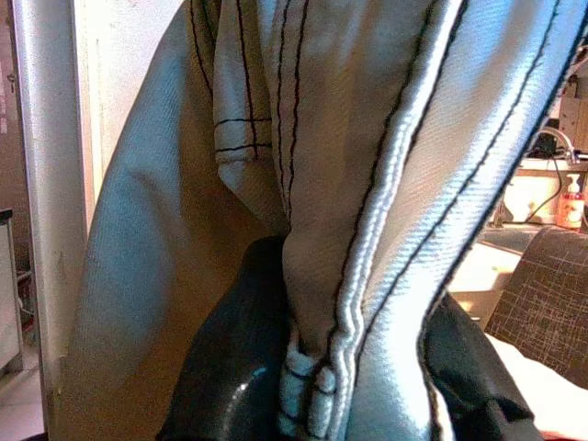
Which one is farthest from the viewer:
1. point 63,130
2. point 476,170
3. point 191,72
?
point 63,130

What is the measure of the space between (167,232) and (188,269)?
0.011 metres

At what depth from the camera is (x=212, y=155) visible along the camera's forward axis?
94 millimetres

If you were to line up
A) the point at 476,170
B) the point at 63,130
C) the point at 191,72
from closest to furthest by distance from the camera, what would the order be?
the point at 476,170, the point at 191,72, the point at 63,130

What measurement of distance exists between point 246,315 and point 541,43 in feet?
0.207

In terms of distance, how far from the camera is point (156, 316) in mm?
99

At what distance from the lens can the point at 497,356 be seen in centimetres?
6.5

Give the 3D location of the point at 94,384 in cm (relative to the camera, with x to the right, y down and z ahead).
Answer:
(-5.4, 4.4, 9.8)

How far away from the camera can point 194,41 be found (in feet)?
0.311

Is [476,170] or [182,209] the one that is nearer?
[476,170]

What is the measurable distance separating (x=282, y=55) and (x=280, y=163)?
0.020 meters

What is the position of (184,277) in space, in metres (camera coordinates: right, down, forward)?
(-0.030, 0.015, 0.099)

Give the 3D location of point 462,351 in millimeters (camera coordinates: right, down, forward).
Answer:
(28, 22, 62)

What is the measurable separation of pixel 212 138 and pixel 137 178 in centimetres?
2.3

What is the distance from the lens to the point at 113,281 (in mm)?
98

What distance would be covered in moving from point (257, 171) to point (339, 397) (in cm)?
5.0

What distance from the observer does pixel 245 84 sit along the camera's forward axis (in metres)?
0.082

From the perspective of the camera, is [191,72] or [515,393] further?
[191,72]

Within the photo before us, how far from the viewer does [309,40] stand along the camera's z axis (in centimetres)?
6.4

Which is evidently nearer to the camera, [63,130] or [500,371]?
[500,371]

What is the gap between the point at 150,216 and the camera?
0.099 meters

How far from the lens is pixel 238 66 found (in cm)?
8.3

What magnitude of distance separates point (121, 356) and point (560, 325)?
792 millimetres
